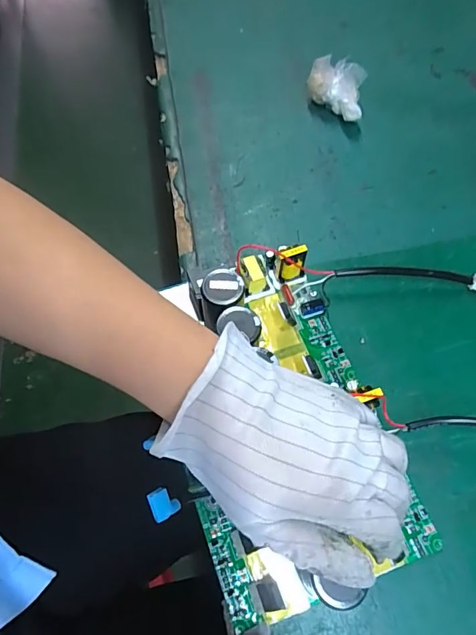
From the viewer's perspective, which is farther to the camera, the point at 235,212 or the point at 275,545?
the point at 235,212

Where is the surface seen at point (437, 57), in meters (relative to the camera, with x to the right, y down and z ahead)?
(0.221, -0.284, 0.499)

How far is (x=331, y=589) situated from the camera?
0.21m

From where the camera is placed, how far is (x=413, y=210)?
1.298ft

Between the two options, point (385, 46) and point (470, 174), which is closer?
point (470, 174)

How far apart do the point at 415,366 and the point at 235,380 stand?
0.569 feet

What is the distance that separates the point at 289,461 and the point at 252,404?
32 millimetres

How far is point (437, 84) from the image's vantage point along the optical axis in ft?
1.58

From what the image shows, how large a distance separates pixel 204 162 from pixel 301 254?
0.17 metres

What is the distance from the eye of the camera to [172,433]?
20.3 cm

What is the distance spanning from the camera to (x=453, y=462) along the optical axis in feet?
0.94

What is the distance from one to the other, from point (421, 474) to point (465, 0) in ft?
1.81

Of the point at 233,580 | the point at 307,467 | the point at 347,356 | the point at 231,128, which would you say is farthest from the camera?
the point at 231,128

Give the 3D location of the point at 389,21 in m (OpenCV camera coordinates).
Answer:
(0.177, -0.341, 0.530)

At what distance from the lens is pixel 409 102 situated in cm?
47.0

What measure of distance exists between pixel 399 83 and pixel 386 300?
27.2 centimetres

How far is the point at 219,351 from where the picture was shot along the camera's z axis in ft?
0.69

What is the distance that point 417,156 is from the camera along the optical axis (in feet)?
1.41

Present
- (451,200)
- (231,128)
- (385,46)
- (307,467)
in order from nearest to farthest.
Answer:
(307,467), (451,200), (231,128), (385,46)

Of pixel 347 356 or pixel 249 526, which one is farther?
pixel 347 356

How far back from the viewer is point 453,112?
1.501 feet

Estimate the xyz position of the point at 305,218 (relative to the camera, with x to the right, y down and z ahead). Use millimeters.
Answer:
(61, -87, 397)

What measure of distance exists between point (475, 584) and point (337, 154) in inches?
14.72
